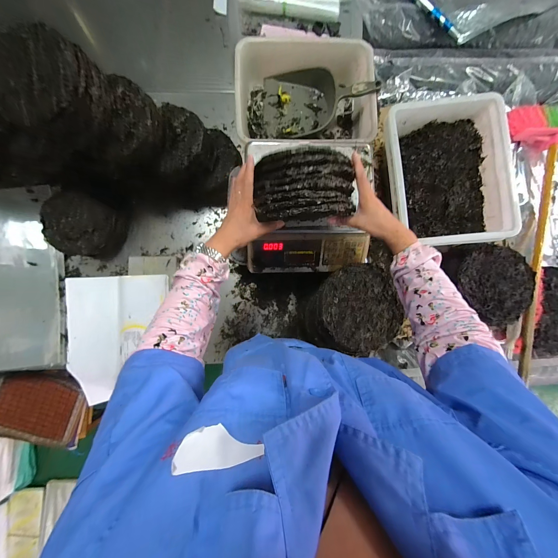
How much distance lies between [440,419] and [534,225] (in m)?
0.858

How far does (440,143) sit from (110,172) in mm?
966

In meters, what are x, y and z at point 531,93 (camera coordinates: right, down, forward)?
(0.837, -0.615, 0.792)

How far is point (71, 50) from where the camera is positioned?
1.542 ft

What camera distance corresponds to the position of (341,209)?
1.348 feet

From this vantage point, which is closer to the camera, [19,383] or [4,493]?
[19,383]

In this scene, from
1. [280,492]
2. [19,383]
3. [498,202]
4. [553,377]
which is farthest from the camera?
[19,383]

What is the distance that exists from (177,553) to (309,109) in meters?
0.965

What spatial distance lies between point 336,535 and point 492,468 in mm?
138

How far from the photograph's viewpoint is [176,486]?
0.590 ft

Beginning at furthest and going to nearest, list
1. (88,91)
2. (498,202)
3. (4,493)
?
1. (4,493)
2. (498,202)
3. (88,91)

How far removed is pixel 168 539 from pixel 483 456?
0.819ft

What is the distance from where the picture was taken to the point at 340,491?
7.38 inches

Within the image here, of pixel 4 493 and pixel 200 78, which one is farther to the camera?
pixel 4 493

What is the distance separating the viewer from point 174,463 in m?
0.191

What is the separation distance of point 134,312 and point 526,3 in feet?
5.382

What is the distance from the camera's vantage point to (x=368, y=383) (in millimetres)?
289

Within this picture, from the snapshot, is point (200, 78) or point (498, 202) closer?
point (498, 202)

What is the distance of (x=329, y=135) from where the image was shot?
0.773m

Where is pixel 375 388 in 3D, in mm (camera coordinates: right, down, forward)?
(114, 129, 281)

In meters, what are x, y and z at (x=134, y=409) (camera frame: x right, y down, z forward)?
(-0.149, 0.134, 0.247)

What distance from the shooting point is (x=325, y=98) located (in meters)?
0.764

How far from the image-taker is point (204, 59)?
100.2 cm
